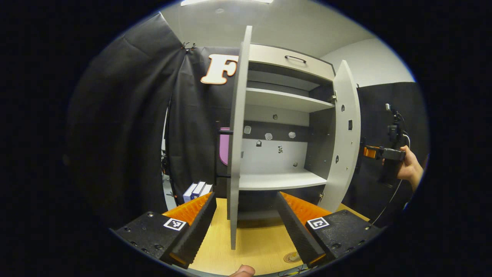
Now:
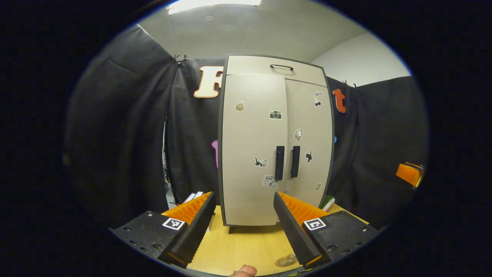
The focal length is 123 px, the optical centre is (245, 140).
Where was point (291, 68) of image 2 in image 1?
[304, 61]
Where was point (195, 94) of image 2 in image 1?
[202, 80]
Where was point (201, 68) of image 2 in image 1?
[210, 56]
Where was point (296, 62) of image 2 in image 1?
[308, 56]
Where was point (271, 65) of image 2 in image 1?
[286, 56]
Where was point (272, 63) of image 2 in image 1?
[287, 54]
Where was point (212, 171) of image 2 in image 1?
[213, 160]
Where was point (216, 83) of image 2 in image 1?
[224, 70]
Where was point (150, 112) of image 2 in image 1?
[153, 95]
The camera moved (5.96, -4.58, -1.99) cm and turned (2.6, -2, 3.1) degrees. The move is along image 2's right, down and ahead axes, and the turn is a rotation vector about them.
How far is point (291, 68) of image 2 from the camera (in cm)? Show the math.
In image 1: (304, 61)
Lens distortion: too large to triangulate
Estimated depth: about 46.2 cm
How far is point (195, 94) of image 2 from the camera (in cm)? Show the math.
In image 1: (202, 80)
Lens distortion: too large to triangulate
Estimated depth: about 75.9 cm
